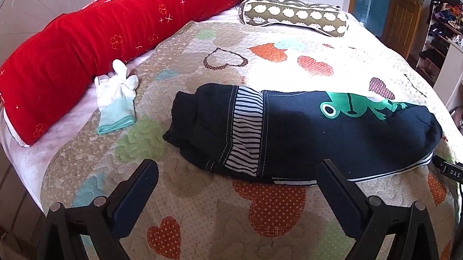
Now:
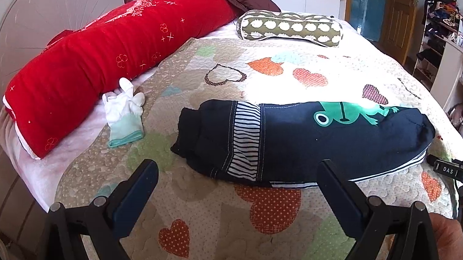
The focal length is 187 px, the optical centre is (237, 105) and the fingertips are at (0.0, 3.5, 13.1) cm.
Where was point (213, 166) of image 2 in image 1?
[209, 158]
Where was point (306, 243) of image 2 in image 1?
[309, 248]
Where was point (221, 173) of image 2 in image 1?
[218, 167]
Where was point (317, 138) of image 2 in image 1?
[324, 131]
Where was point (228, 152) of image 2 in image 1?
[227, 143]
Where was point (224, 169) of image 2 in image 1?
[222, 162]
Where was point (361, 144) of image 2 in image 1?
[369, 140]
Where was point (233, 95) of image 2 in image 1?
[233, 80]
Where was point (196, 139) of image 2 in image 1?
[191, 127]
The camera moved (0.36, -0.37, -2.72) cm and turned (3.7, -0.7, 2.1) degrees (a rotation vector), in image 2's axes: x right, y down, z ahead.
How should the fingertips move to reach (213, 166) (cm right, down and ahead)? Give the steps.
Same point in image 1: (209, 158)
Lens distortion: small
Corrected for the turn = (209, 158) rotated by (-3.7, 0.7, -2.1) degrees = (213, 172)
Disparity in y = 172 - 166 = 6 px, too small to triangulate
Depth by eye: about 22.7 cm
Right of the camera: about -3.0 cm
Down from the camera: about 7.7 cm
From the fingertips = (right, down, depth) - fingertips = (-3.0, 7.7, 22.7) - (0.0, 3.5, 13.1) = (-3.0, 4.2, 9.6) cm
Would the fingertips close on that exact spot? no
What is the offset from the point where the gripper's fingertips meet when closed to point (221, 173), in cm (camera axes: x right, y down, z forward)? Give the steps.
Same point in image 1: (218, 167)
Lens distortion: small
Corrected for the turn = (218, 167) rotated by (-3.7, 0.7, -2.1) degrees = (222, 181)
Disparity in y = 181 - 173 = 8 px, too small to triangulate
Depth by eye: about 22.3 cm
Right of the camera: about -2.0 cm
Down from the camera: about 8.6 cm
From the fingertips = (right, down, depth) - fingertips = (-2.0, 8.6, 22.3) - (0.0, 3.5, 13.1) = (-2.0, 5.1, 9.2) cm
Would the fingertips close on that exact spot? no
